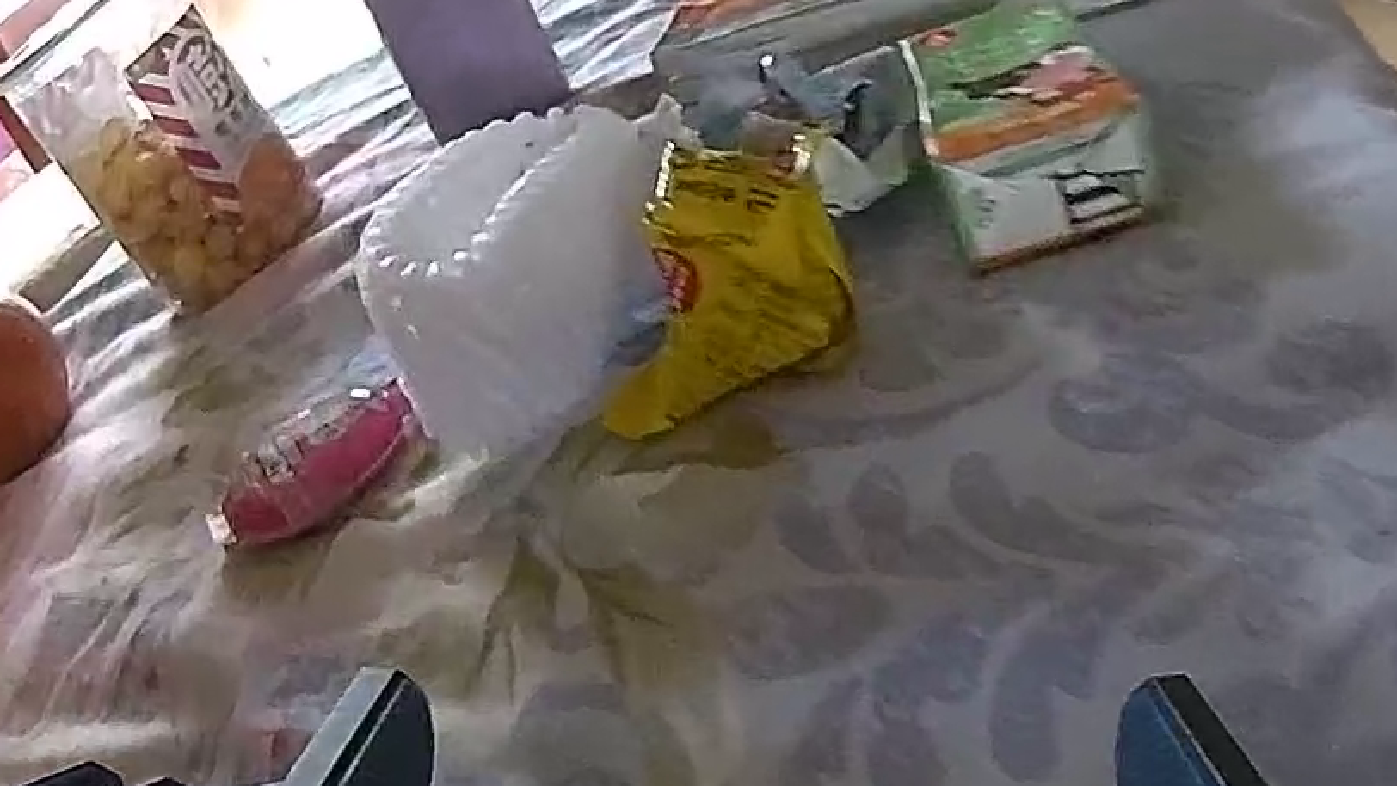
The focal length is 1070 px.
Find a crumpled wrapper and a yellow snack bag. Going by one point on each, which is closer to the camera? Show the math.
Crumpled wrapper: at (799, 98), depth: about 27.5 cm
Yellow snack bag: at (747, 288), depth: about 21.6 cm
Comparison: 21.6 < 27.5
Answer: yellow snack bag
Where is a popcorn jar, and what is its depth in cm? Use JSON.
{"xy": [171, 159], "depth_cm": 39.2}
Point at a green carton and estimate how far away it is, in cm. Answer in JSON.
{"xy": [1031, 124], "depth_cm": 21.8}
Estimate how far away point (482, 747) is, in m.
0.187
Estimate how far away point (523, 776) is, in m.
0.178
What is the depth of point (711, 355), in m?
0.223
